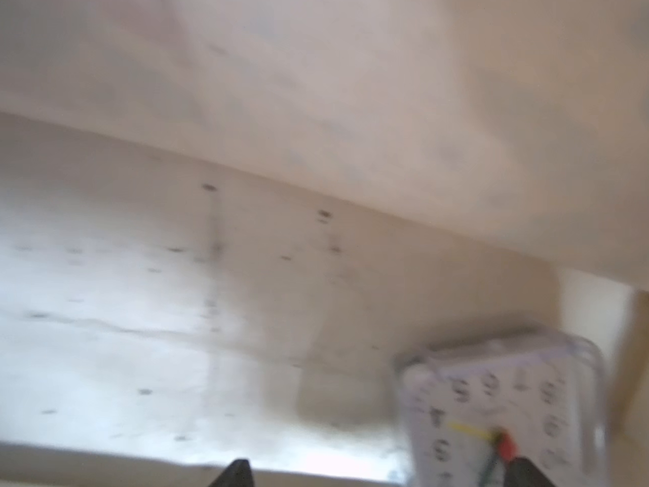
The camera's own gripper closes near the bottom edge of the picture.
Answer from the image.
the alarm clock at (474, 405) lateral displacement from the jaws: 3.4 cm right
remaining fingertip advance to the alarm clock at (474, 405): 2.6 cm
